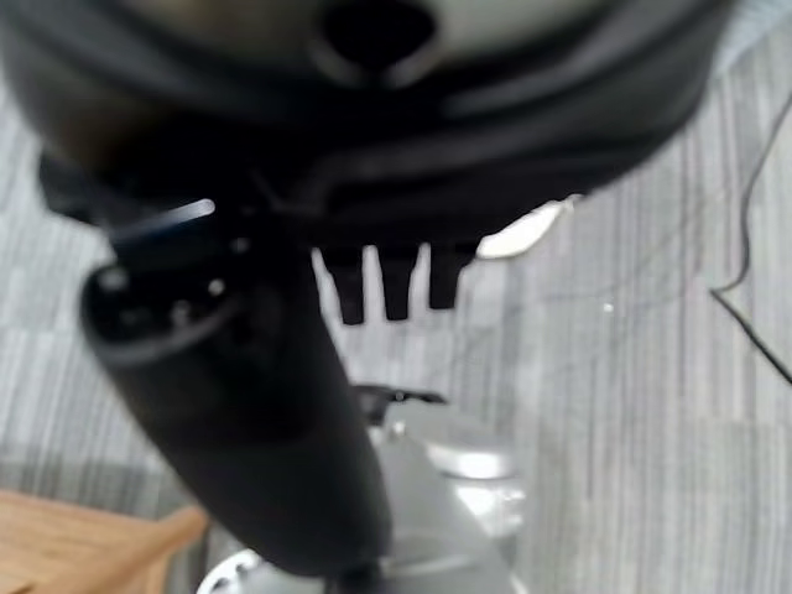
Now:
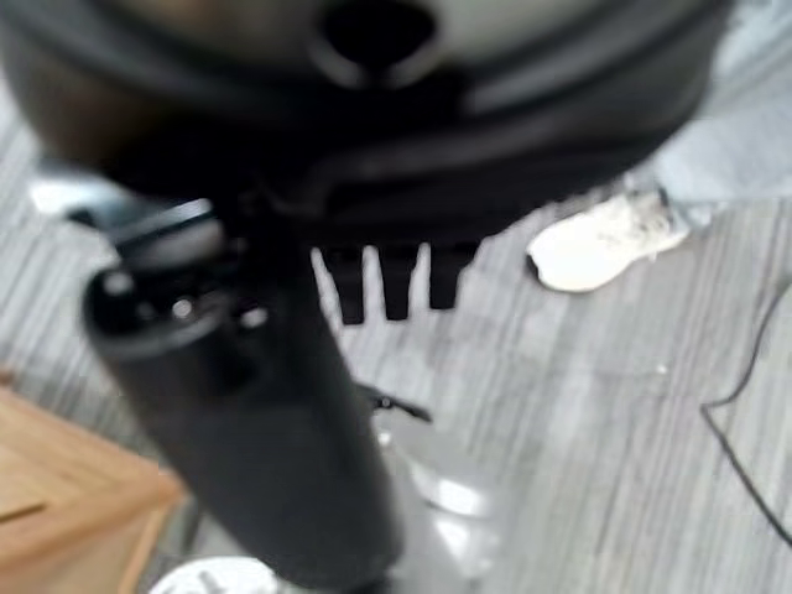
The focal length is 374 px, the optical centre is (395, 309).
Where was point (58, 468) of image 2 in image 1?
[43, 546]
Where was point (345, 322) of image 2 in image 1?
on the gripper
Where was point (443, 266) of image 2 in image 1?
on the gripper
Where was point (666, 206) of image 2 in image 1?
hidden
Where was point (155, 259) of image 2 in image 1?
on the gripper
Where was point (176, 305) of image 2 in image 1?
moved
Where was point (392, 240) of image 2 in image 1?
on the gripper
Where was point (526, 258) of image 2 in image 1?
hidden
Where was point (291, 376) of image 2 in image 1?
on the gripper
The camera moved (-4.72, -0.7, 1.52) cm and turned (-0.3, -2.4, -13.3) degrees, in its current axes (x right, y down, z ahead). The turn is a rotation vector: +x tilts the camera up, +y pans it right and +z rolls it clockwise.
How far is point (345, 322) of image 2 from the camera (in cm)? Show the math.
Match in image 1: it moves with the camera, so can't triangulate
Depth by eye ~ 13.8 cm
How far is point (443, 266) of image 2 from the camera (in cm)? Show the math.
Match in image 1: it moves with the camera, so can't triangulate
Depth by eye ~ 10.8 cm
